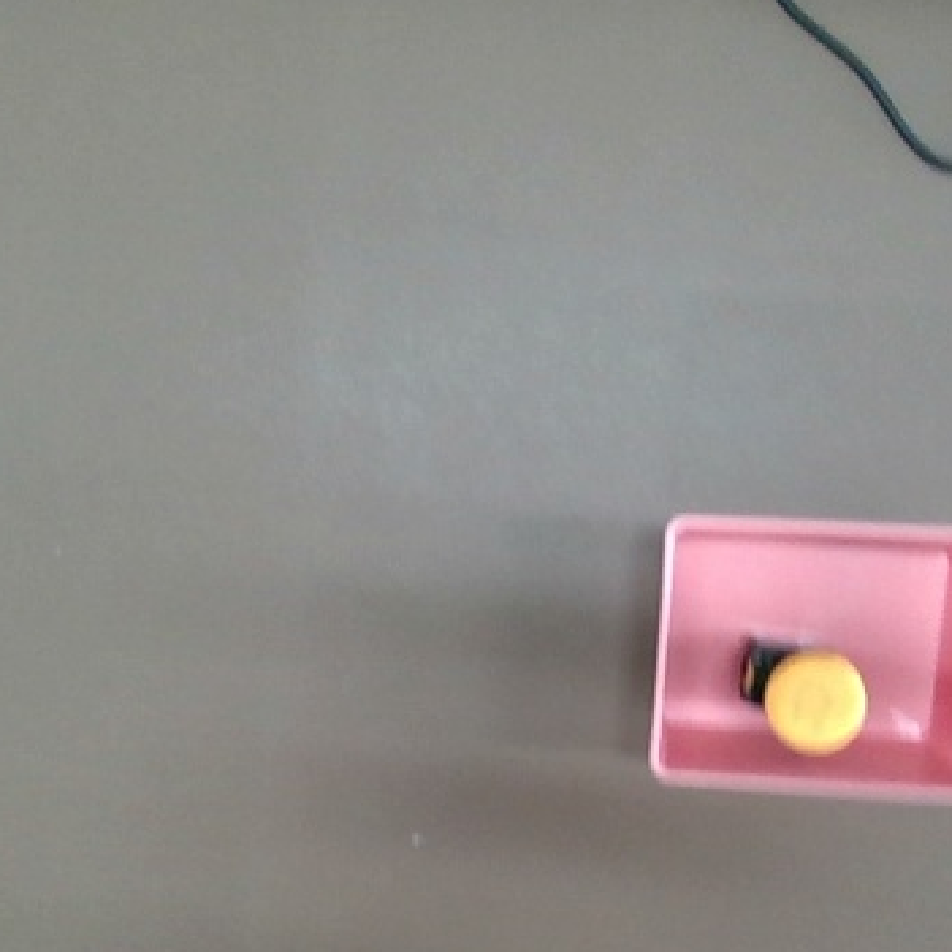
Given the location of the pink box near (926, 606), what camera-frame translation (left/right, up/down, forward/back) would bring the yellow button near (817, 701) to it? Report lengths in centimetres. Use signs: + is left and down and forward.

-7.4, -4.0, 6.9

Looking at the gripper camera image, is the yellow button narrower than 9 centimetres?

yes

